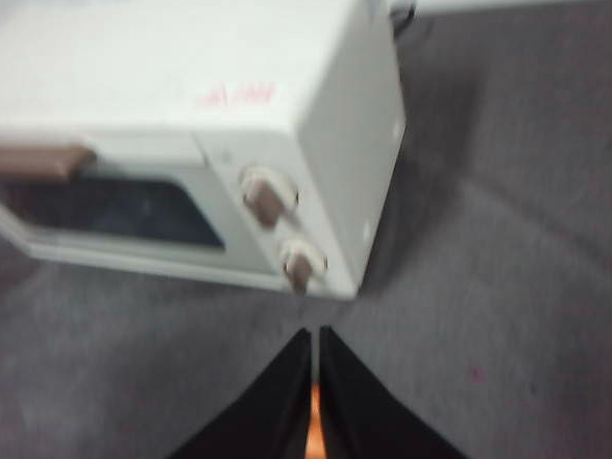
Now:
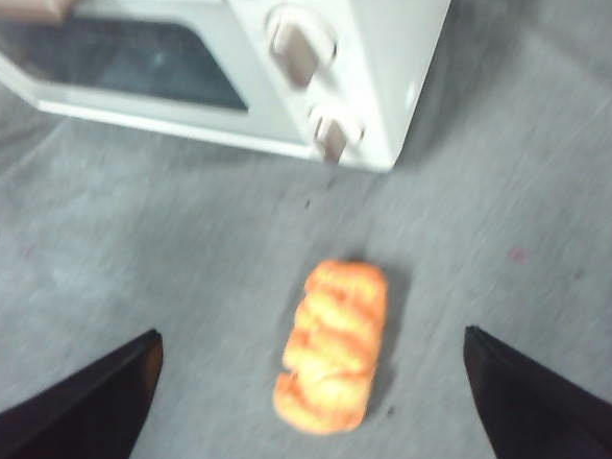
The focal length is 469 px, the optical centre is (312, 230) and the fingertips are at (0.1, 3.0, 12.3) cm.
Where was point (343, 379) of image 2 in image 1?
out of view
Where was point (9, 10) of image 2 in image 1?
[23, 174]
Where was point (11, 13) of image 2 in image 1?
[24, 176]
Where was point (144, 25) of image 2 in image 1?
[137, 183]
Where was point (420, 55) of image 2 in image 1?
[373, 203]
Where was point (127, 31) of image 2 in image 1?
[122, 188]
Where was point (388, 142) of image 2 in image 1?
[348, 271]
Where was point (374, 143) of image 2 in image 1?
[336, 272]
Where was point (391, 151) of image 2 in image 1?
[352, 279]
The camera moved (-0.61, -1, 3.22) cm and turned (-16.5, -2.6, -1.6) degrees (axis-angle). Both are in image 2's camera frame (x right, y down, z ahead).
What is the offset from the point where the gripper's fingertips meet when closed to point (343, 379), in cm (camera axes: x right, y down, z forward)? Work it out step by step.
Match in image 1: out of view, so can't triangulate
Estimated depth ~ 28.3 cm
Right of the camera = (x - centre x) * depth / focal length = (343 - 312) * 28.3 / 469 = 1.9 cm
Down from the camera = (y - centre y) * depth / focal length = (379 - 230) * 28.3 / 469 = 9.0 cm
From the fingertips = (right, down, depth) - fingertips = (1.9, 9.0, 28.3) - (0.1, 3.0, 12.3) = (1.8, 6.0, 16.0) cm
Between the fingers? no
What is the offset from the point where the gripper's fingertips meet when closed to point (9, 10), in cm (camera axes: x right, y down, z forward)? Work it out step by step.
Match in image 1: (23, 174)
Lens distortion: small
With the camera's turn undone = (23, 174) rotated by (16.5, 2.6, 1.6) degrees = (33, 23)
Parallax in x = 33 - 9 = 24 px
Pixels from centre = 33 - 312 = -279 px
Depth = (focal length * move right - pixels from centre * move ahead) / parallax = (469 * (-0.61) - (-279) * 3.22) / 24 = (-286.09 - (-898.38)) / 24 = 612.29 / 24 = 25.5 cm
Right of the camera = (x - centre x) * depth / focal length = (9 - 312) * 25.5 / 469 = -16.5 cm
Down from the camera = (y - centre y) * depth / focal length = (10 - 230) * 25.5 / 469 = -12.0 cm
From the fingertips = (right, down, depth) - fingertips = (-16.5, -12.0, 25.5) - (0.1, 3.0, 12.3) = (-16.6, -15.0, 13.2) cm
Between the fingers? no
